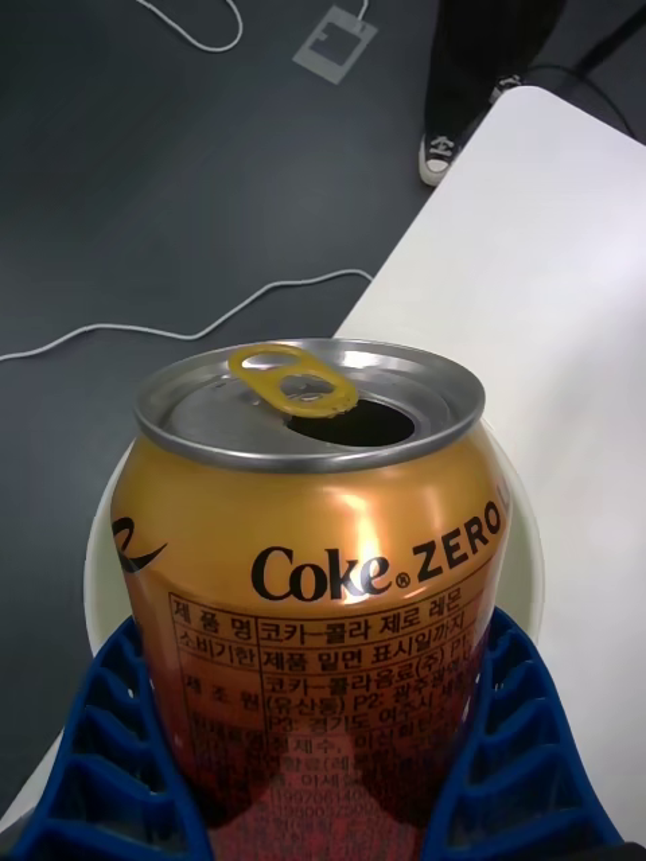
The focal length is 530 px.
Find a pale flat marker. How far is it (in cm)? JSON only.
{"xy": [337, 43], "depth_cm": 152.4}
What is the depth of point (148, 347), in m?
1.310
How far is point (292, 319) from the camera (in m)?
1.350
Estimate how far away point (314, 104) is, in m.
1.482
